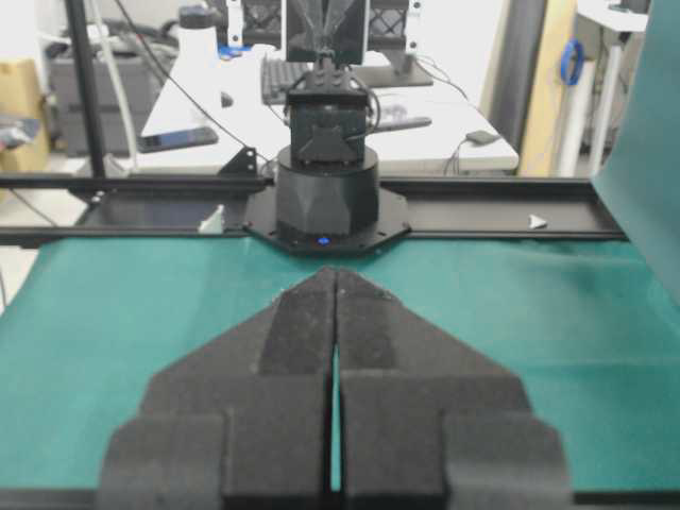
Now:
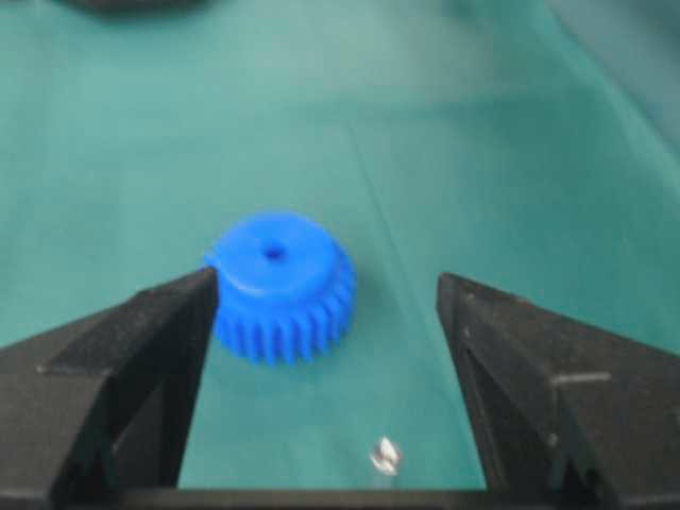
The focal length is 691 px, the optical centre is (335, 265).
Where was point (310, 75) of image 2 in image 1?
[461, 328]
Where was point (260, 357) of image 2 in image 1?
out of view
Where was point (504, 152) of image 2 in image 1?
[623, 414]
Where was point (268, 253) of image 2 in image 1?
hidden
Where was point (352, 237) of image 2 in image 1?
hidden
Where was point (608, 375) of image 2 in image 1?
on the gripper
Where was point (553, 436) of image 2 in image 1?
on the gripper
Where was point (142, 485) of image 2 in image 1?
on the gripper
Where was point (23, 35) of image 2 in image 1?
[240, 270]
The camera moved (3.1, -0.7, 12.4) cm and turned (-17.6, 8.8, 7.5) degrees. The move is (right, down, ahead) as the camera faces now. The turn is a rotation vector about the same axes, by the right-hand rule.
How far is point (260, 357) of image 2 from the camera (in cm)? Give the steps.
In image 1: out of view, so can't triangulate
Estimated depth ≈ 35.3 cm
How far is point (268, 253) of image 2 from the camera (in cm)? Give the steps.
In image 1: hidden, so can't triangulate
Estimated depth ≈ 35.2 cm
